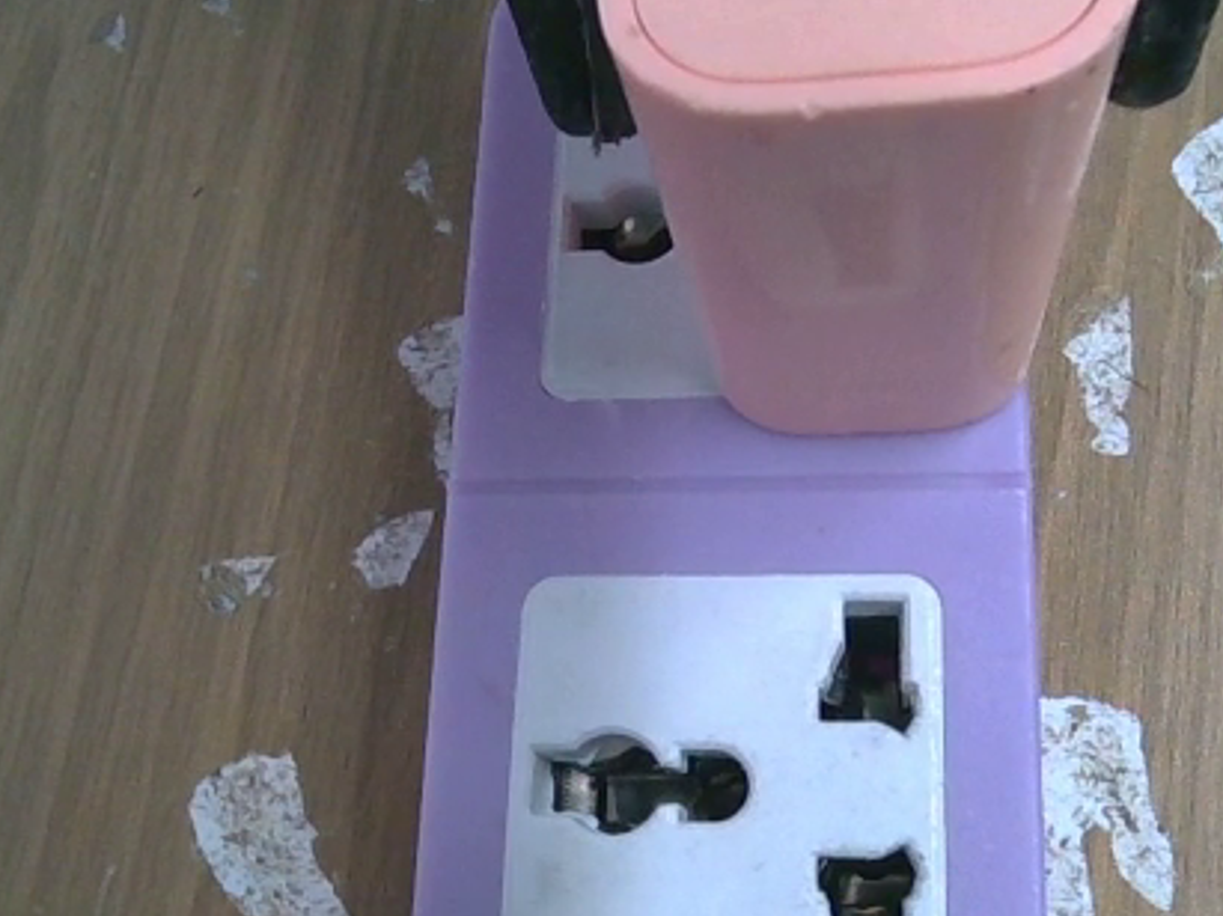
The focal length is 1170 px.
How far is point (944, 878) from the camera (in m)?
0.086
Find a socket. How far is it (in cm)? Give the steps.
Position in the image: (724, 837)
Edges: (510, 797), (941, 797)
Apparent size = 941 - 510 = 431 px
True size ≈ 3.3 cm
Distance = focal length · true size / apparent size = 1170 · 3.3 / 431 = 9.0 cm
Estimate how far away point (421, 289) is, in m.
0.139
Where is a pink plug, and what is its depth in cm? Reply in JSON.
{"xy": [870, 72], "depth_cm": 5.7}
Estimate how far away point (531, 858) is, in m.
0.090
